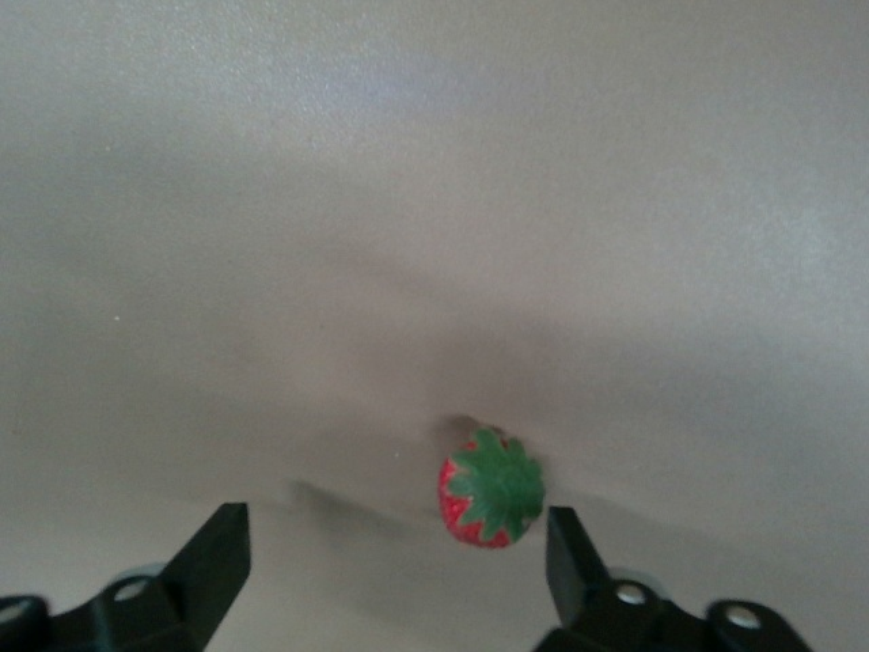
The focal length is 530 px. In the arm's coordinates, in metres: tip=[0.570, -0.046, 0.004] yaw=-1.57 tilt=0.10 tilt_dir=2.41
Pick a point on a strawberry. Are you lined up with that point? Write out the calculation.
Strawberry: at (490, 482)
Where the gripper would land: (406, 504)
Offset right in the image ≈ 0.026 m
Offset up in the image ≈ 0.022 m
Image right, in the arm's axes = (cos(yaw), sin(yaw)) = (cos(-1.57), sin(-1.57)) = (0.001, -1.000)
Image up, in the arm's axes = (-sin(yaw), cos(yaw)) = (1.000, 0.001)
Move = offset right * image right + offset up * image up = 0.026 * (0.001, -1.000) + 0.022 * (1.000, 0.001) = (0.022, -0.026) m
Target = tip + move = (0.570, -0.046) + (0.022, -0.026) = (0.592, -0.072) m
Length of the move = sqrt(0.022^2 + (-0.026)^2) = 0.034 m
Lined up (within 0.02 m)? 0.034 >= 0.02, so no
